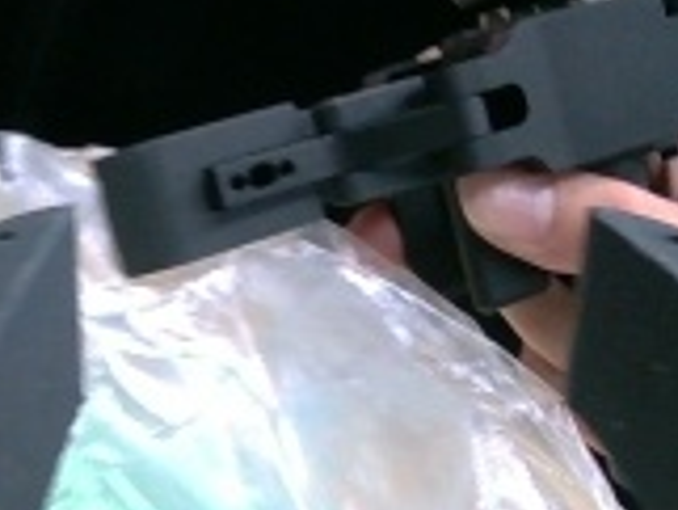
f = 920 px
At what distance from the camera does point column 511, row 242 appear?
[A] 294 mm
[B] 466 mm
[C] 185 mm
[C] 185 mm
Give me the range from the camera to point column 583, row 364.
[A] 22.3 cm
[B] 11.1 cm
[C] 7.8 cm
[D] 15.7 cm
[B] 11.1 cm
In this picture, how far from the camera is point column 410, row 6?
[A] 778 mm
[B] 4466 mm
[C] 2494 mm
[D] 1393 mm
[D] 1393 mm
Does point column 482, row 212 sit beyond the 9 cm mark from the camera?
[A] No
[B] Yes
[B] Yes
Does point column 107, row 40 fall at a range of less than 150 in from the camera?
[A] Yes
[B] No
[A] Yes
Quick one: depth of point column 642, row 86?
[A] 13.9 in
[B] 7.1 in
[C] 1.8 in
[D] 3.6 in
[B] 7.1 in
